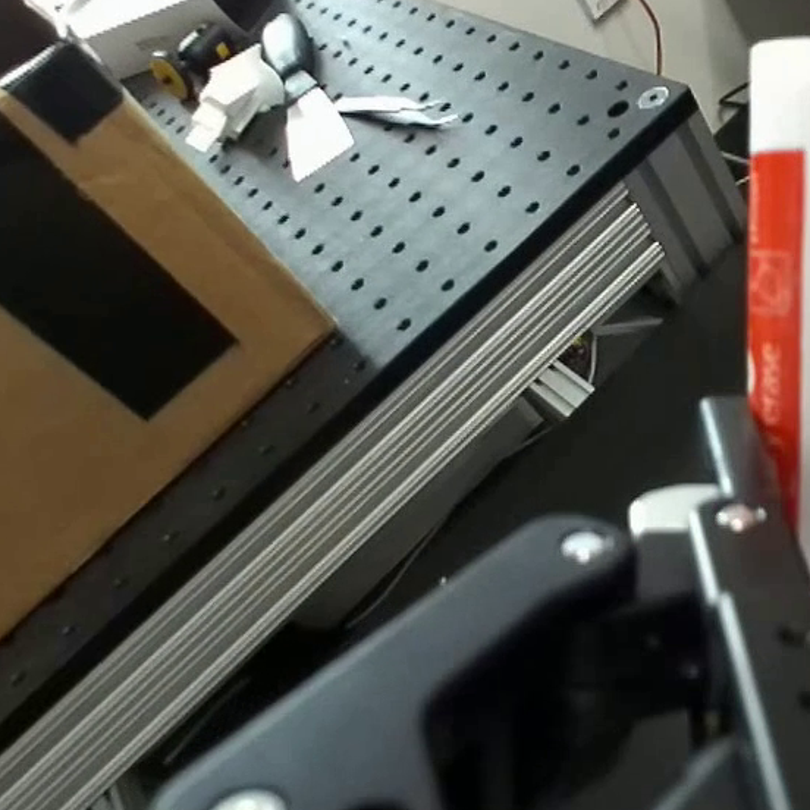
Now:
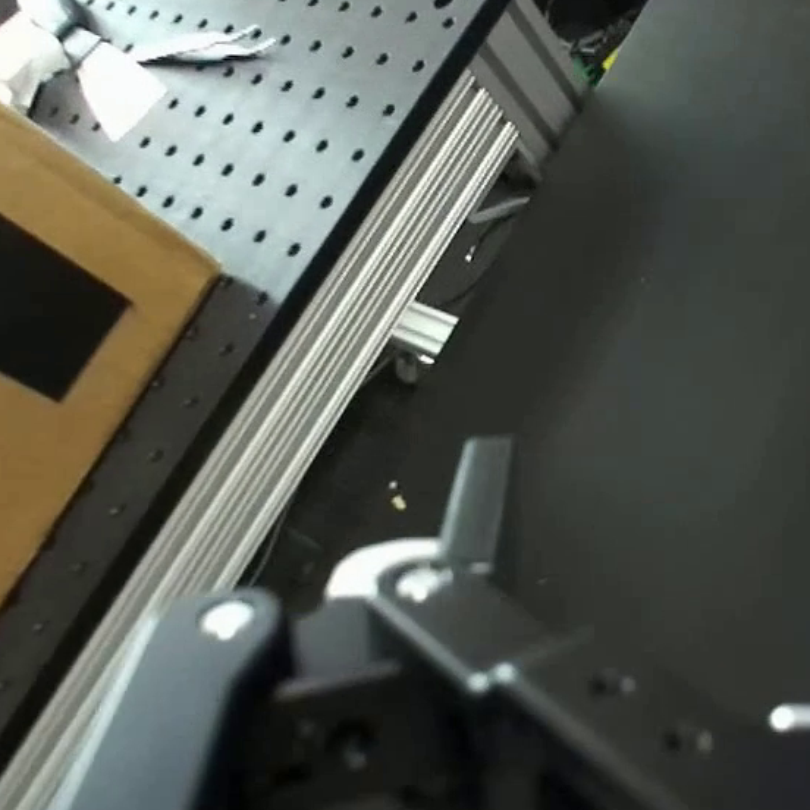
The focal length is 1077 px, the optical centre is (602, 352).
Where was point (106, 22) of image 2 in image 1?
[328, 69]
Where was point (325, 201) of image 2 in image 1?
[447, 284]
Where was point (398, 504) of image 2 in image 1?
hidden
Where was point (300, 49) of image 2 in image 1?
[477, 129]
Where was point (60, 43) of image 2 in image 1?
[282, 80]
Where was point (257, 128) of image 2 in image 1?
[415, 197]
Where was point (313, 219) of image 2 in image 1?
[430, 299]
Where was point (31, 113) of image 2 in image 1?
[238, 139]
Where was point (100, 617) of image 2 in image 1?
[126, 637]
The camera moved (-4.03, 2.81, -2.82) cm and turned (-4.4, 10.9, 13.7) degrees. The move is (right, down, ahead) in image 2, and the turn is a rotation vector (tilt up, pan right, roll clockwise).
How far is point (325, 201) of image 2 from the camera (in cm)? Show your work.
Same point in image 1: (447, 284)
Lens distortion: small
Corrected for the turn = (447, 284) rotated by (4.4, -10.9, -13.7) degrees = (207, 262)
Shift in x = 207 − 325 = -118 px
Pixels from centre = 207 − 602 = -395 px
Depth = (focal length × move right − pixels from centre × move ahead) ÷ shift = (1077 × (-4.03) − (-395) × (-2.82)) ÷ (-118) = (-4340.31 − 1113.9) ÷ (-118) = -5454.21 ÷ (-118) = 46.2 cm
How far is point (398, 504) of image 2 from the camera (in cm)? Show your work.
Same point in image 1: hidden, so can't triangulate
Depth ≈ 47.8 cm
